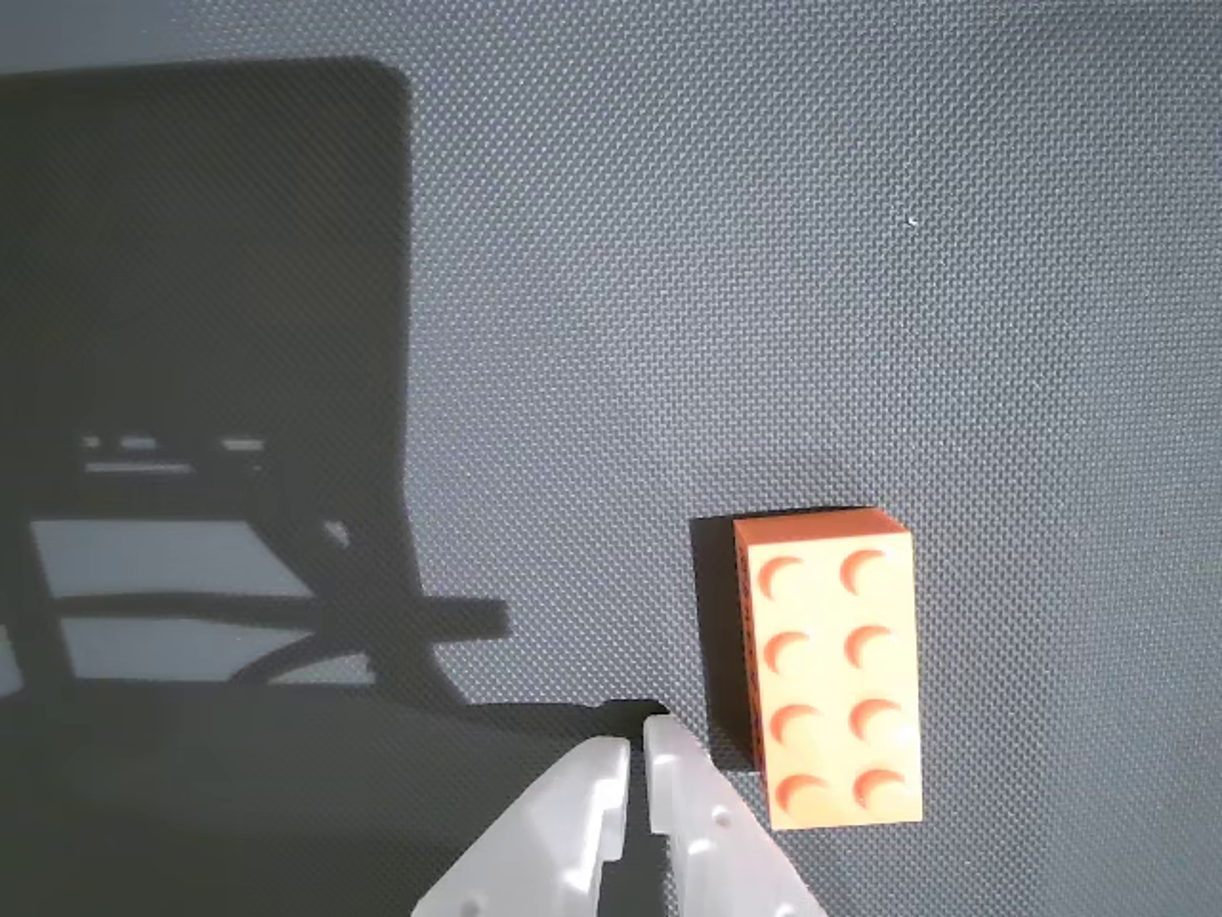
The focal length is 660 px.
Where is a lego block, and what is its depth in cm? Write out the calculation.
Location: (825, 577)
Edge pixels: (749, 674), (914, 663)
Size in pixels = √((914 − 749)² + (674 − 663)²) = 165 px
True size ≈ 1.7 cm
Depth = focal length × true size / size in pixels = 660 × 1.7 / 165 = 6.8 cm
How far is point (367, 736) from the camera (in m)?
0.088
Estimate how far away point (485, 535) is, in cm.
8.2
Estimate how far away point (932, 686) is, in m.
0.080
